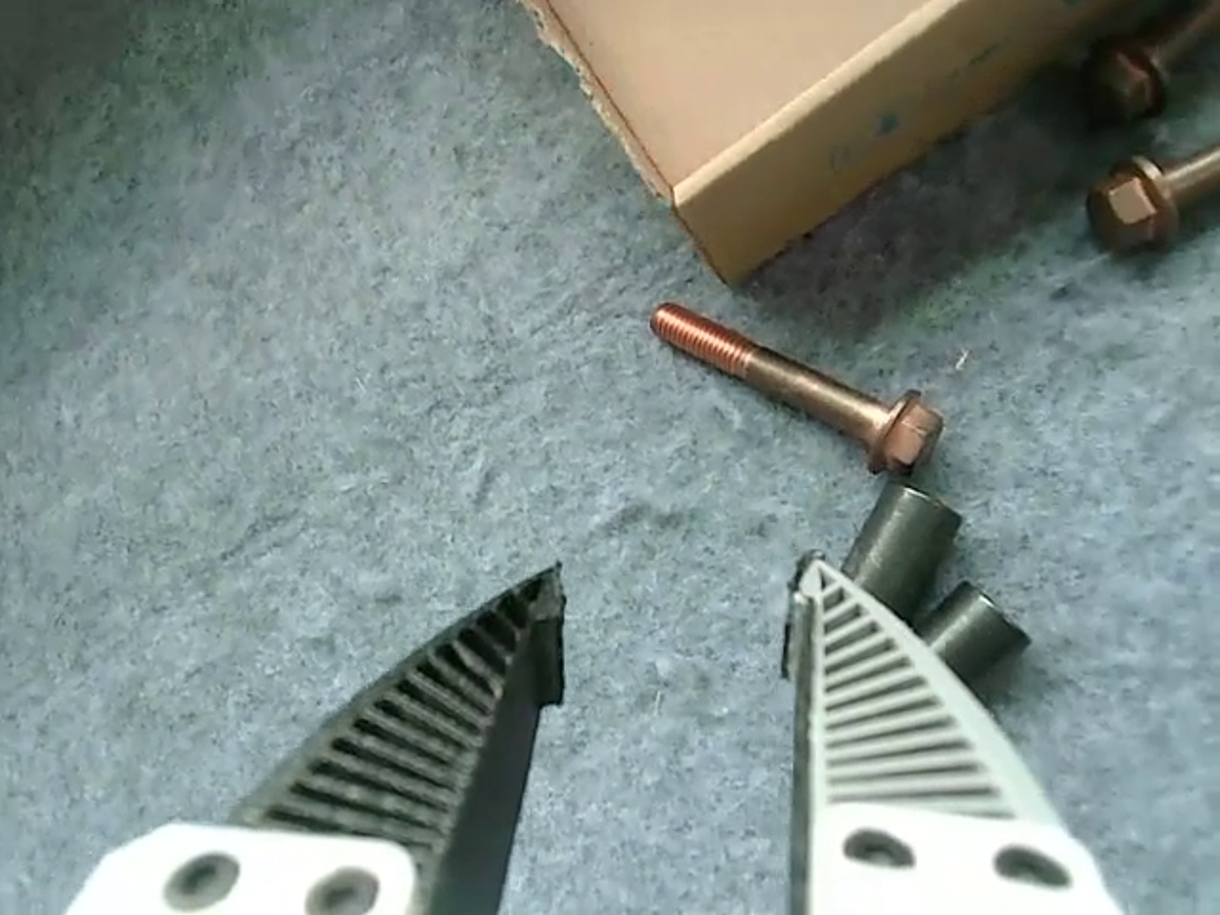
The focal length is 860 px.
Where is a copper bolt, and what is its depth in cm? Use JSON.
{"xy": [792, 389], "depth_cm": 20.2}
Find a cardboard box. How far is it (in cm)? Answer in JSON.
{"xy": [820, 115], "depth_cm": 16.5}
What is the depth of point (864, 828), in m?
0.08
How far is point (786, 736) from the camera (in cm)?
20.3
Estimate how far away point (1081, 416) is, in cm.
18.7
